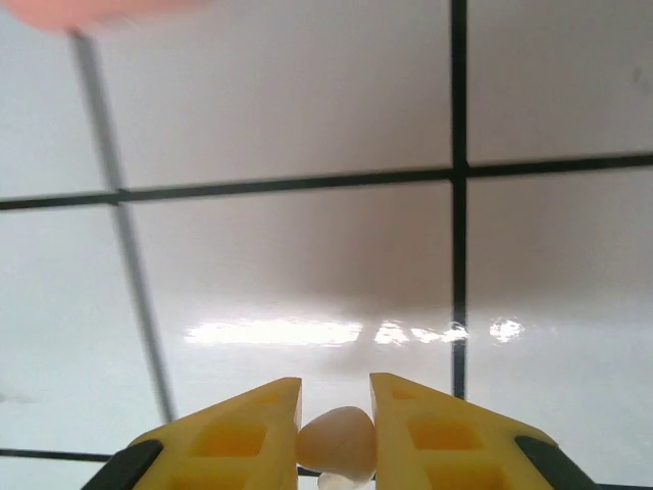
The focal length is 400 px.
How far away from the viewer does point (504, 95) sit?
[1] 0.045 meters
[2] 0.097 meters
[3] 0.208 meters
2
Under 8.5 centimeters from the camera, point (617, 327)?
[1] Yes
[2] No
2
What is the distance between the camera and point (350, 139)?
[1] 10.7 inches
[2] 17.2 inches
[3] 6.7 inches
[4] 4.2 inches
4
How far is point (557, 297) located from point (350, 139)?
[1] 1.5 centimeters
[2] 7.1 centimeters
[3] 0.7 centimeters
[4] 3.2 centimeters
2
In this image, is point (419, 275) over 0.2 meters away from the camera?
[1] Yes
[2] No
2
